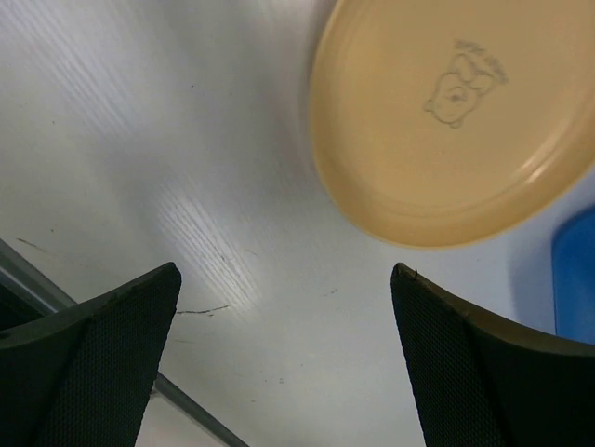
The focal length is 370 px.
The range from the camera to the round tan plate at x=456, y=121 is 9.0in.
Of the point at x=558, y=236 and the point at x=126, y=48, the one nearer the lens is the point at x=126, y=48.
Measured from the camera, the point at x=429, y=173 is 9.7in away.
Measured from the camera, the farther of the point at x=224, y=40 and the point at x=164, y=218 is the point at x=164, y=218.
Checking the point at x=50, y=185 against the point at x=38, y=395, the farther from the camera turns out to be the point at x=50, y=185.
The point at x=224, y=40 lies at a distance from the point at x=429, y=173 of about 6.0in.
